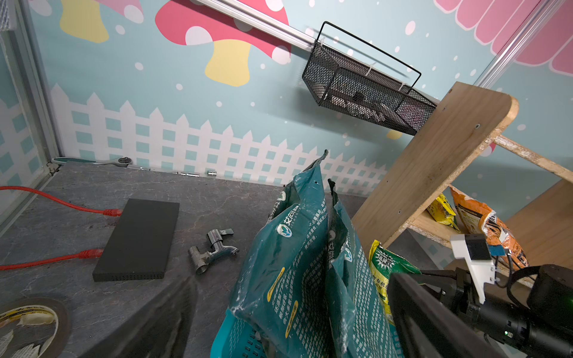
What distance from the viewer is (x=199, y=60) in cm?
46.7

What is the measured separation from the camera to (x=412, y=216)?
43.8cm

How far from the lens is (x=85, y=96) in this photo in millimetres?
447

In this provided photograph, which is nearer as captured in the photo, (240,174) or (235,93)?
(235,93)

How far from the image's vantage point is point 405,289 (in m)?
0.081

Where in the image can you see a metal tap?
[212,249]

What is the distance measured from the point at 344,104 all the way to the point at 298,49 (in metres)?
0.186

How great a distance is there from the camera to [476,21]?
604mm

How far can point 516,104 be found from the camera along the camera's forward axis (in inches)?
12.68

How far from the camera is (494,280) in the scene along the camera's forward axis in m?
0.296

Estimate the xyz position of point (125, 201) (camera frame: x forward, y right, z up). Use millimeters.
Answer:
(455, -372, -59)

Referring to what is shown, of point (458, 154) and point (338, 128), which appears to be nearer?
point (458, 154)

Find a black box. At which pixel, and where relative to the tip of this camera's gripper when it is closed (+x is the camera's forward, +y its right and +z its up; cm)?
(135,238), offset (28.6, -29.1, -6.6)

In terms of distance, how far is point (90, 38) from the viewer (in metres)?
0.396

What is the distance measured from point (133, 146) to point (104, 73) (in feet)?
0.564

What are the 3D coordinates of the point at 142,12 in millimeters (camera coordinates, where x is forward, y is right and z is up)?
(395, -289, 299)

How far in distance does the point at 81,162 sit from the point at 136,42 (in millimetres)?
304

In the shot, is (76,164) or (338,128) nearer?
(76,164)

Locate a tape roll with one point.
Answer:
(27,322)

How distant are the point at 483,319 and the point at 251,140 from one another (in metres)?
0.601
